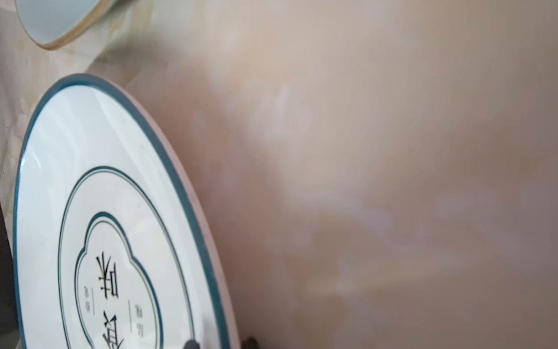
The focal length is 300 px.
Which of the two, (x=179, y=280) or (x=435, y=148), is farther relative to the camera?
(x=179, y=280)

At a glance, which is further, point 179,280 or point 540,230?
point 179,280

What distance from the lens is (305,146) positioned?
0.085 m

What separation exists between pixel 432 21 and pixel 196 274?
3.45 inches

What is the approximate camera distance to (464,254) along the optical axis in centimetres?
6.9

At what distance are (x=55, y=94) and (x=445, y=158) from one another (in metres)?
0.149

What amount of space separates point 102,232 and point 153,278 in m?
0.043

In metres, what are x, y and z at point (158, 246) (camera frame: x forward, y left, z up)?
(0.108, 0.047, -0.026)

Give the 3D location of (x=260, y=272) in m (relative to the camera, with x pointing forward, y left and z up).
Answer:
(0.095, 0.007, -0.029)

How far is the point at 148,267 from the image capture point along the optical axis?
0.113m

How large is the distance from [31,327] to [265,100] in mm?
218

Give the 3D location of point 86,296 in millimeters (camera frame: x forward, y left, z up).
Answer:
(146, 107, -64)

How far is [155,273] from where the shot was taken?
110 millimetres

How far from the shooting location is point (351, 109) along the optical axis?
0.079 meters

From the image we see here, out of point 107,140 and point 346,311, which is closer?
point 346,311

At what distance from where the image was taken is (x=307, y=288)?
0.286ft

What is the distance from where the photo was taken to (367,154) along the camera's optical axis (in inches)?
3.06

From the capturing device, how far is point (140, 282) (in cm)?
11.7

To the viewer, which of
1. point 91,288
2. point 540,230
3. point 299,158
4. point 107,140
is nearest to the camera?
point 540,230

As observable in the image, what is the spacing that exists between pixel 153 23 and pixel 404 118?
0.103m

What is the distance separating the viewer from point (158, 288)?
11.0 cm

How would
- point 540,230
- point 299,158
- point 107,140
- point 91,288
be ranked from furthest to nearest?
point 91,288, point 107,140, point 299,158, point 540,230

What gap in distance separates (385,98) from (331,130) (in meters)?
0.014
